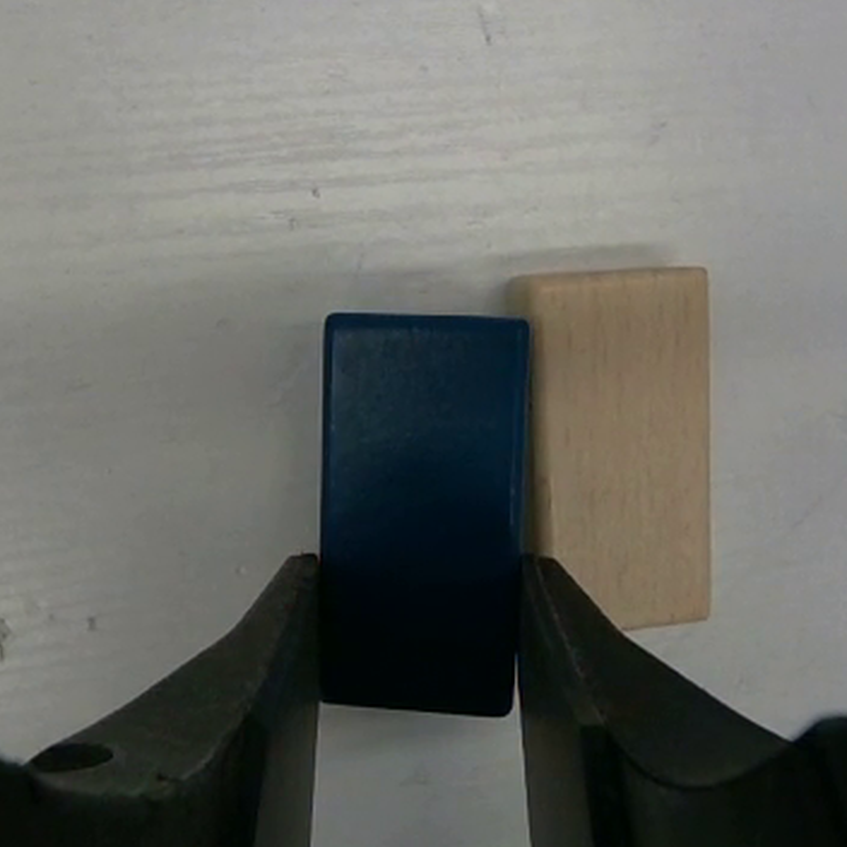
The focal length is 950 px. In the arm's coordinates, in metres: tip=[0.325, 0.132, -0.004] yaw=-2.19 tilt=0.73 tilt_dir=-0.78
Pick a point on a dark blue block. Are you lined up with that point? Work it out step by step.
Dark blue block: at (422, 388)
Where the gripper would land if it went straight down: (429, 559)
Error right in the picture ~ -0.001 m
Error up in the picture ~ 0.027 m
Picture right, in the arm's axes = (cos(yaw), sin(yaw)) = (cos(-2.19), sin(-2.19)) = (-0.580, -0.814)
Picture up, in the arm's axes = (-sin(yaw), cos(yaw)) = (0.814, -0.580)
Move = error right * picture right + error up * picture up = -0.001 * (-0.580, -0.814) + 0.027 * (0.814, -0.580) = (0.023, -0.015) m
Target = tip + move = (0.325, 0.132) + (0.023, -0.015) = (0.348, 0.117) m
Distance to move = sqrt(0.023**2 + (-0.015)**2) = 0.027 m
Lined up (within 0.02 m)? 0.027 >= 0.02, so no
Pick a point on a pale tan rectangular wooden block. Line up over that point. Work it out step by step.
Pale tan rectangular wooden block: at (619, 335)
Where the gripper would land if it went straight down: (429, 559)
Error right in the picture ~ 0.029 m
Error up in the picture ~ 0.034 m
Picture right, in the arm's axes = (cos(yaw), sin(yaw)) = (cos(-2.19), sin(-2.19)) = (-0.580, -0.814)
Picture up, in the arm's axes = (-sin(yaw), cos(yaw)) = (0.814, -0.580)
Move = error right * picture right + error up * picture up = 0.029 * (-0.580, -0.814) + 0.034 * (0.814, -0.580) = (0.011, -0.043) m
Target = tip + move = (0.325, 0.132) + (0.011, -0.043) = (0.336, 0.089) m
Distance to move = sqrt(0.011**2 + (-0.043)**2) = 0.044 m
Lined up to begin with (within 0.02 m)? 0.044 >= 0.02, so no
